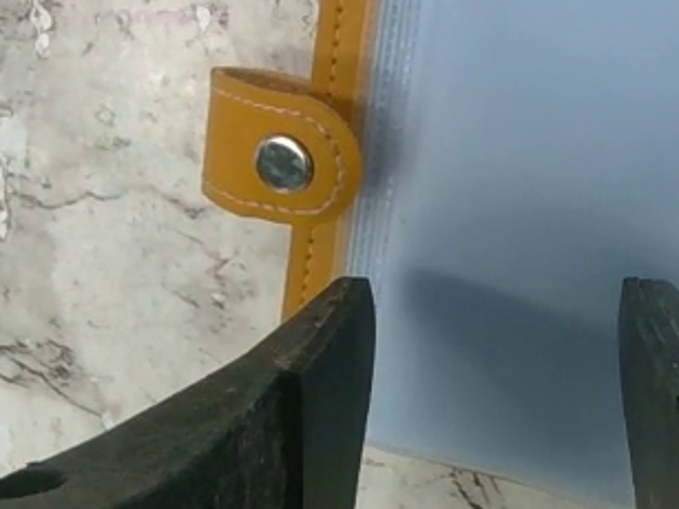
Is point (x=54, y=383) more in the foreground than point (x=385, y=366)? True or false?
false
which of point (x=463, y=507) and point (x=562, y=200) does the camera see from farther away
point (x=463, y=507)
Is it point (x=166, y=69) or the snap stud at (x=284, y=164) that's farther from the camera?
point (x=166, y=69)
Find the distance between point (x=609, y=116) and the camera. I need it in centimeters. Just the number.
14.1
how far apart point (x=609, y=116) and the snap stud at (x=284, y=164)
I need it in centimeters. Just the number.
5.1
